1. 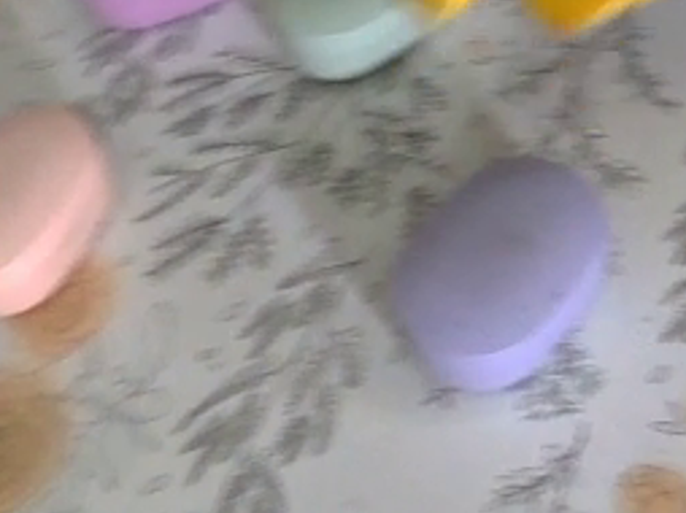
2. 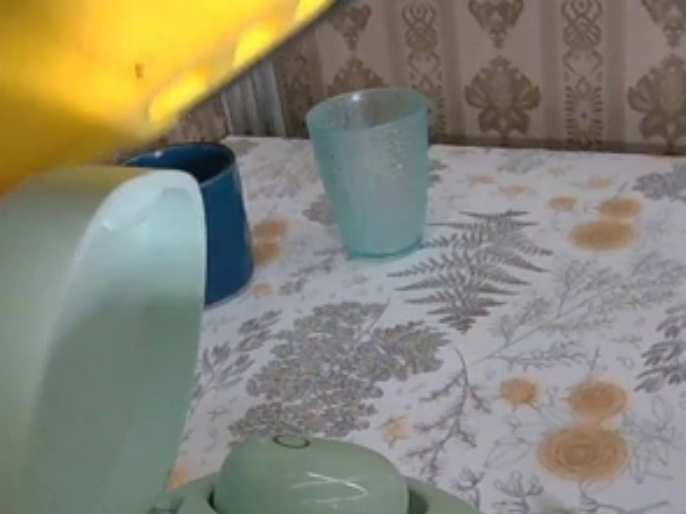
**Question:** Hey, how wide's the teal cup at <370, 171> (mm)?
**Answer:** approx. 71 mm

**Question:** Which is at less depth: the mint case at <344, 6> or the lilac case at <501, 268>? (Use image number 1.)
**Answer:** the lilac case

